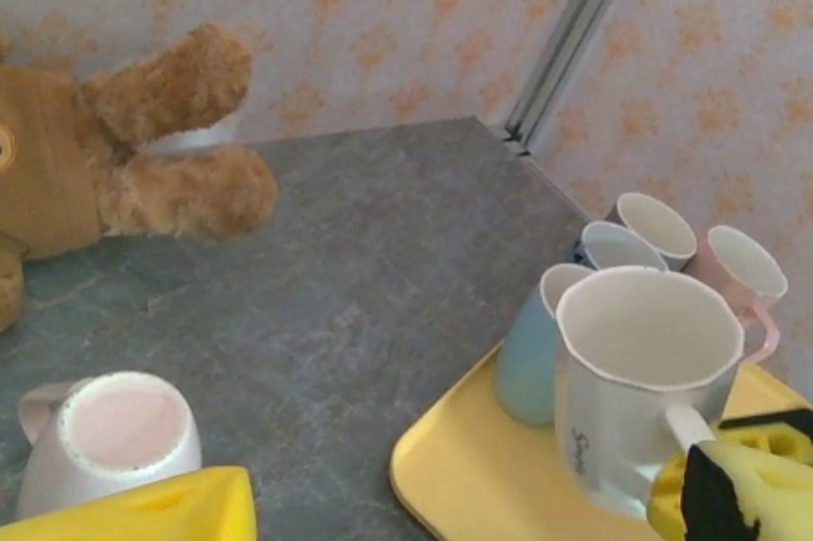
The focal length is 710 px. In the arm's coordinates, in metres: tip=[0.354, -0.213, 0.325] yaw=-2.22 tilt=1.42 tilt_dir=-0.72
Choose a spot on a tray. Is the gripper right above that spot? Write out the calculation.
Tray: pixel (484, 497)
Going straight down, the gripper lands: below the image
Error right in the image ≈ 0.142 m
Error up in the image ≈ 0.217 m
Image right, in the arm's axes = (cos(yaw), sin(yaw)) = (cos(-2.22), sin(-2.22)) = (-0.605, -0.797)
Image up, in the arm's axes = (-sin(yaw), cos(yaw)) = (0.797, -0.605)
Move = error right * image right + error up * image up = 0.142 * (-0.605, -0.797) + 0.217 * (0.797, -0.605) = (0.087, -0.244) m
Goal = tip + move = (0.354, -0.213) + (0.087, -0.244) = (0.441, -0.457) m
Length of the move = sqrt(0.087^2 + (-0.244)^2) = 0.259 m
Lined up (within 0.02 m)? 0.259 >= 0.02, so no
